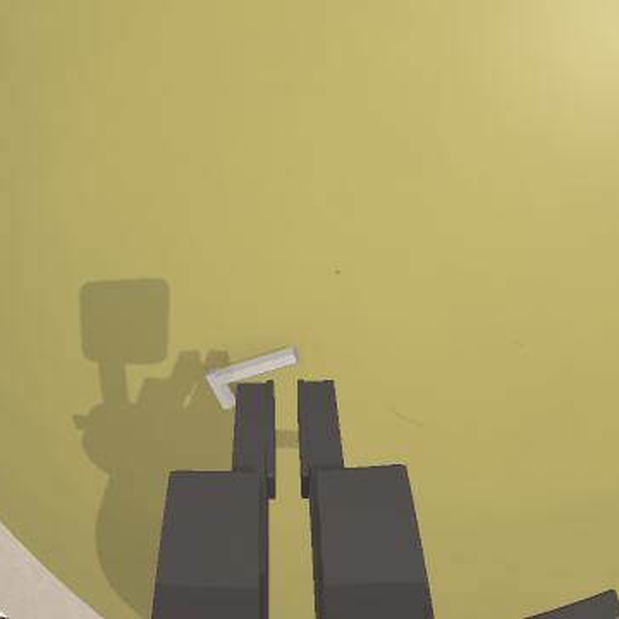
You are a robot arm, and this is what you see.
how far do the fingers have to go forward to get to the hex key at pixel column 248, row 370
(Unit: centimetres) About 7.5 centimetres
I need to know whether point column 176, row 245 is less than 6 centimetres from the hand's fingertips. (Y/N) N
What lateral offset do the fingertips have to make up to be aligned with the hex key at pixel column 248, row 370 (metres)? 0.016 metres left
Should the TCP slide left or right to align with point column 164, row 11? Left
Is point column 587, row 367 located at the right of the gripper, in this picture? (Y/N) Y
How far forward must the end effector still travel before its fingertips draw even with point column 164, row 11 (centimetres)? About 14.4 centimetres
